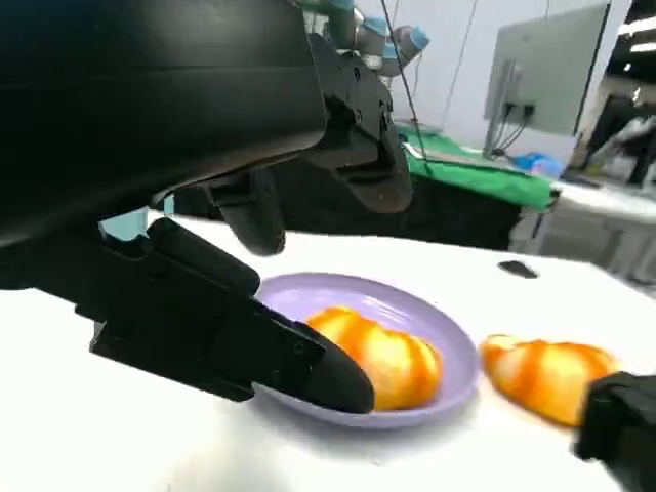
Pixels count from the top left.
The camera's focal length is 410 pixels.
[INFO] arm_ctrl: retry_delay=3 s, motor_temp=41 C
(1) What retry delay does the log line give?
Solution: 3 s
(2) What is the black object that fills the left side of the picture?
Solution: A robot gripper or hand
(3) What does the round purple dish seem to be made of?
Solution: Plastic, by the look of it
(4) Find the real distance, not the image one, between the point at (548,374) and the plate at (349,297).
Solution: ~186 millimeters
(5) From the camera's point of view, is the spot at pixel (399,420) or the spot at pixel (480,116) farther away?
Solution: the spot at pixel (480,116)
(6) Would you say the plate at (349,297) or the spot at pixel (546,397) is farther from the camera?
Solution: the plate at (349,297)
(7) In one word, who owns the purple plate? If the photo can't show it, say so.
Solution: Unknown
